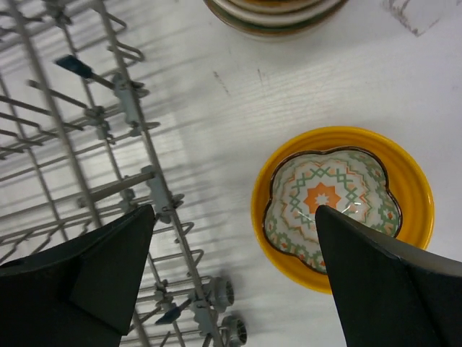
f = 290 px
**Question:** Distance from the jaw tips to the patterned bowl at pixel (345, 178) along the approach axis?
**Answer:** About 0.059 m.

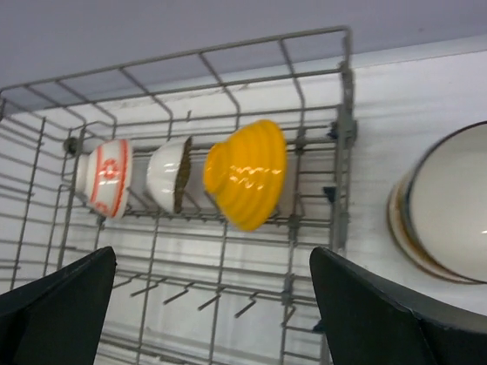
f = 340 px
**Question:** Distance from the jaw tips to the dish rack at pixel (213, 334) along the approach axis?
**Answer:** About 0.086 m.

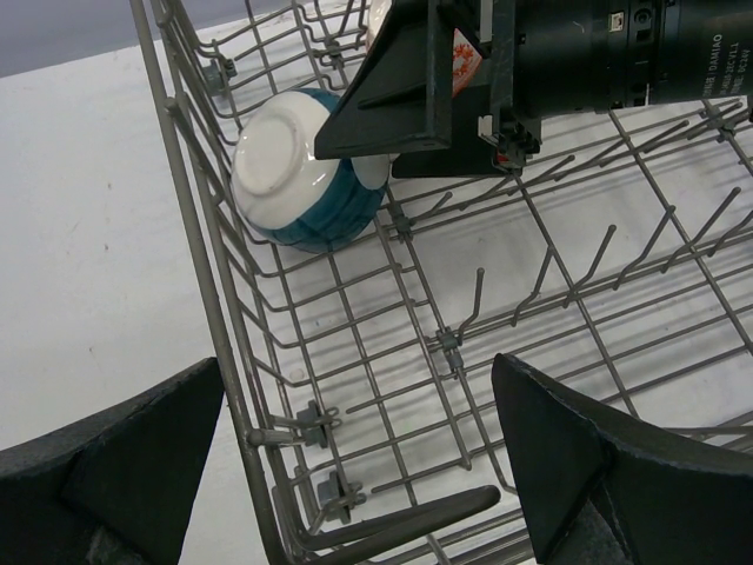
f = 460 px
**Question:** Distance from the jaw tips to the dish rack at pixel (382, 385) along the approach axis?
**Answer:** About 0.098 m.

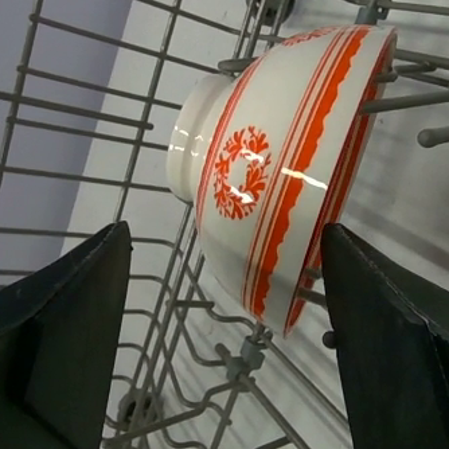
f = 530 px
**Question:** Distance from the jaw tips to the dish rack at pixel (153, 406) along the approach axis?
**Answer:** About 0.038 m.

